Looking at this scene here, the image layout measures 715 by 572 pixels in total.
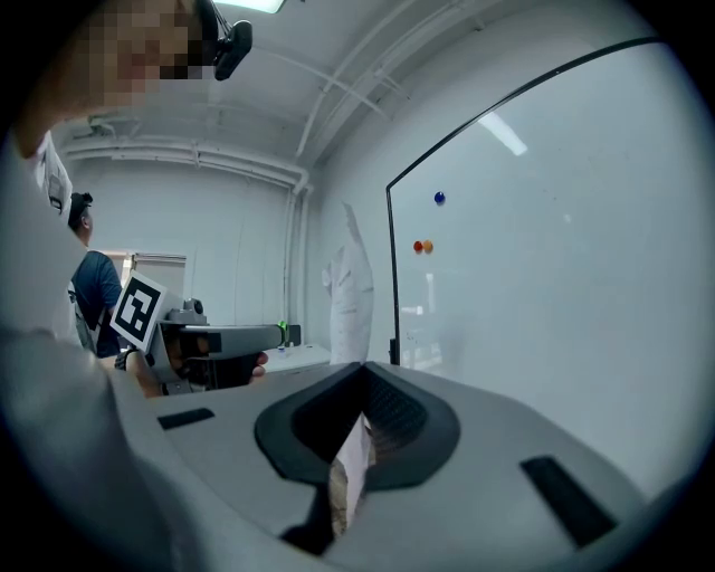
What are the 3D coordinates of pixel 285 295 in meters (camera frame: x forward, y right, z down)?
(1.914, -0.876, 0.158)

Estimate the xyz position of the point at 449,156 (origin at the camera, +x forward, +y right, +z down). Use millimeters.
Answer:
(352, 239, -330)

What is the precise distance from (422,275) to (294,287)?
6.092 feet

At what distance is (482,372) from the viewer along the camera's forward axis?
0.944ft

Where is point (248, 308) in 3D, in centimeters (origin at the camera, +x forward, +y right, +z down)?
(169.6, -124.6, 30.1)

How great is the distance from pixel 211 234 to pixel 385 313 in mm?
2050

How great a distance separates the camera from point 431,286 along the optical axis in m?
0.42

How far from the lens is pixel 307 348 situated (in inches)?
73.86

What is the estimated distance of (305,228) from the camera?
2.16 meters

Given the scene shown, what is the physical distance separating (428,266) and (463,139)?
352 mm

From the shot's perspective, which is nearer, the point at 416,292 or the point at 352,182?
the point at 416,292

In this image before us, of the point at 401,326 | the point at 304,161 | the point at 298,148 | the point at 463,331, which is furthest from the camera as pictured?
the point at 304,161

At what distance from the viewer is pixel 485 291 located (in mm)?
299

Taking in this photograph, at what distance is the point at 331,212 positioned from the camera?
209.7 cm

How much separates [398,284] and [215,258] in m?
2.00

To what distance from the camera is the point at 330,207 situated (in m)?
2.14

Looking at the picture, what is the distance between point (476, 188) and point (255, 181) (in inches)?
98.66

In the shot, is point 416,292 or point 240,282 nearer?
point 416,292

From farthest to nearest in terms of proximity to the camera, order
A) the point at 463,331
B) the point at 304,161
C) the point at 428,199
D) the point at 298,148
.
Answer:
1. the point at 304,161
2. the point at 298,148
3. the point at 428,199
4. the point at 463,331

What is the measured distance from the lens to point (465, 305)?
0.34m

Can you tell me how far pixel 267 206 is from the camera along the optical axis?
6.287ft

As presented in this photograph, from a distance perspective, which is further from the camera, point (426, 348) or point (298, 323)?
point (298, 323)

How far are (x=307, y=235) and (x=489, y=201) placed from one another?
7.303 ft
